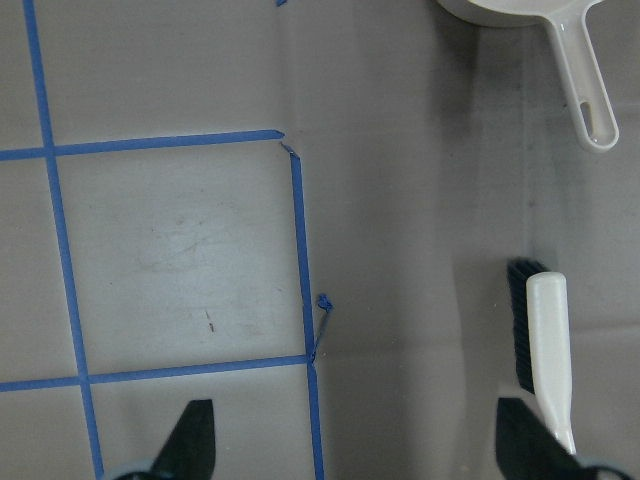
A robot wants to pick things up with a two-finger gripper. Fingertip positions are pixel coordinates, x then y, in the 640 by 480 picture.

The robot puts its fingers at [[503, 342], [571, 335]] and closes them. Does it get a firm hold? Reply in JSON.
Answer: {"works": true}

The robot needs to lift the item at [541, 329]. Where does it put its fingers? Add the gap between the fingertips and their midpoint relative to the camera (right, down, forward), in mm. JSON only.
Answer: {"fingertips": [[502, 360], [575, 355]], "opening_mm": 79, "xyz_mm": [227, 121, 485]}

